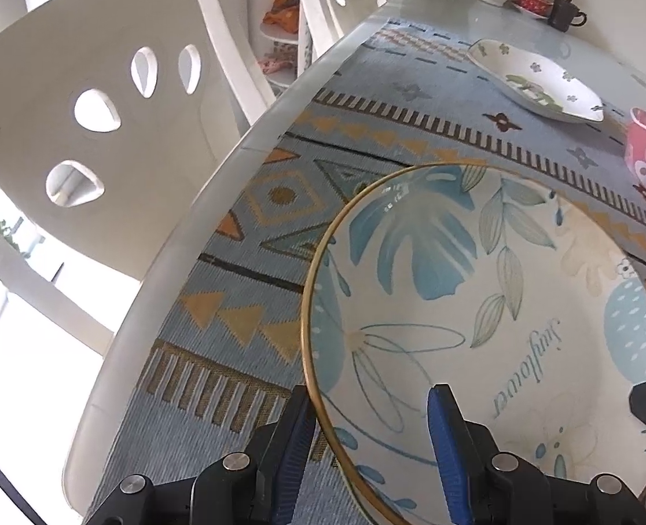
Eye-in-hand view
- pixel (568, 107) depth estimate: 351 millimetres.
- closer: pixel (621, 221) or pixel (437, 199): Pixel (437, 199).
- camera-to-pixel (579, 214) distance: 169 millimetres.
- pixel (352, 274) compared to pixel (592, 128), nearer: Pixel (352, 274).
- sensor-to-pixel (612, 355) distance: 143 millimetres.
